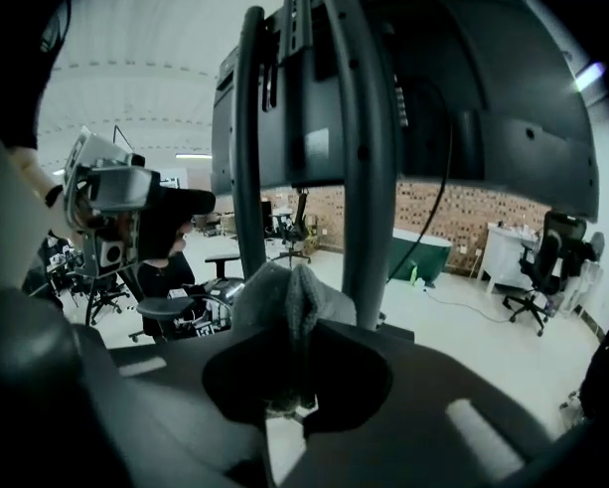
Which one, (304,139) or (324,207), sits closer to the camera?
(304,139)

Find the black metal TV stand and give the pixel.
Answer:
[368, 187]

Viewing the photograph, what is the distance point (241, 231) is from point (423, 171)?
0.298 meters

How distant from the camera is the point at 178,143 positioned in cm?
276.2

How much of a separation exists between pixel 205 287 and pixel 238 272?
172.5cm

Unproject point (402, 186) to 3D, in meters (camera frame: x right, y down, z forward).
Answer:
(1.482, -0.862, 1.944)

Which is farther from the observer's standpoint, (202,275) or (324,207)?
(324,207)

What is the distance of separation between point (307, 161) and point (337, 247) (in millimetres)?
2768

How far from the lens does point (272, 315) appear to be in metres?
0.093

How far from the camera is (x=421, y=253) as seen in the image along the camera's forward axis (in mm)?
1544

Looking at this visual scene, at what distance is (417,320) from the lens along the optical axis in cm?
107.6

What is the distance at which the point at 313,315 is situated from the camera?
3.55 inches

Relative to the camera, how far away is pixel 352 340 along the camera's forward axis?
6.7cm

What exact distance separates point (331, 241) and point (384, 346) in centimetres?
296.3

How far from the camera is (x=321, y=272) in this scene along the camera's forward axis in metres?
2.293

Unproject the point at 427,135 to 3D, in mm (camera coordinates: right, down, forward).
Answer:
(170, -148, 144)

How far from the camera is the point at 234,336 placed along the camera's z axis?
66 mm

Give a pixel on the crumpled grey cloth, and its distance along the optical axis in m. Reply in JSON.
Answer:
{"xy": [287, 292], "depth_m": 0.094}

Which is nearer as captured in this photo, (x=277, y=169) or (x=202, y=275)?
(x=277, y=169)
